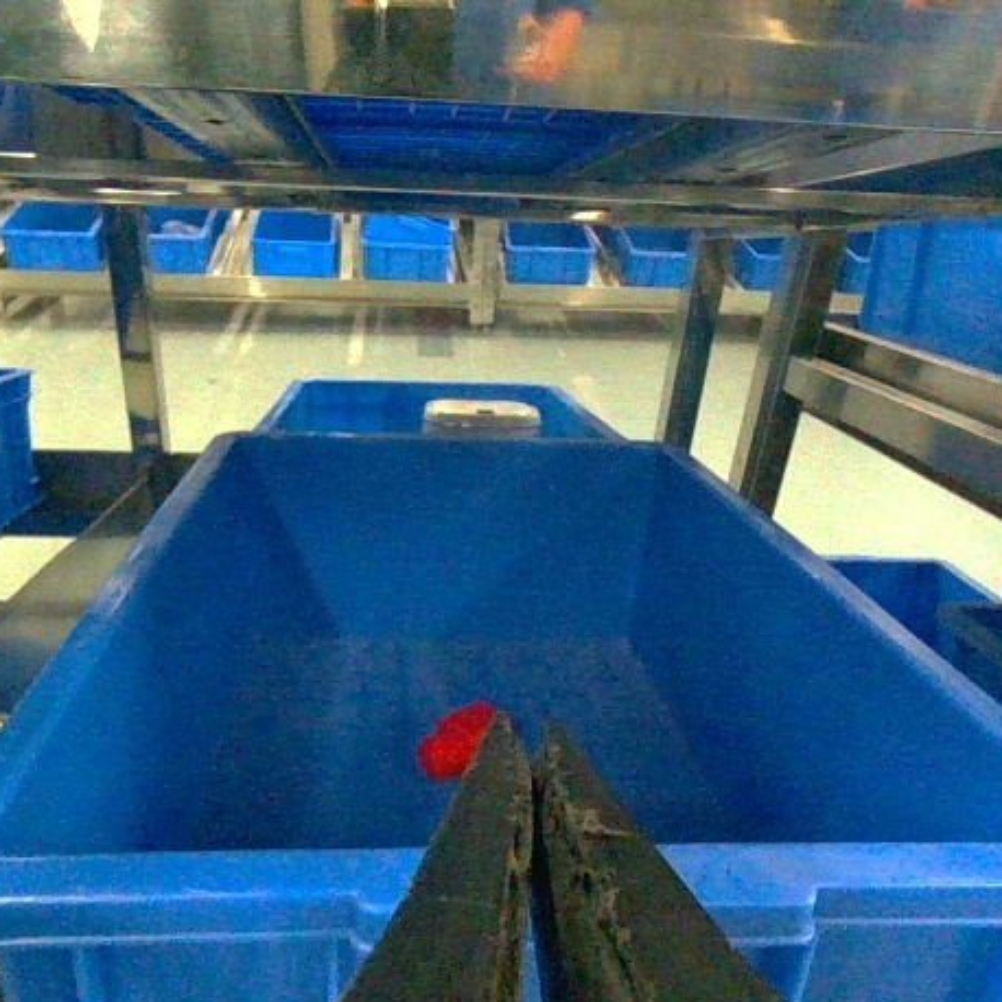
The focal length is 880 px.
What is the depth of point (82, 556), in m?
0.84
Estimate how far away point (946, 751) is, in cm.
33.1
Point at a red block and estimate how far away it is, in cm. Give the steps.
Location: (458, 738)
Opposite edges: (431, 778), (471, 703)
Span in pixels = √((471 - 431)² + (778 - 703)²) = 85 px
Real span ≈ 5.6 cm
Distance = focal length × real span / span in pixels = 880 × 5.6 / 85 = 58.0 cm
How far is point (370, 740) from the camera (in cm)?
59.1
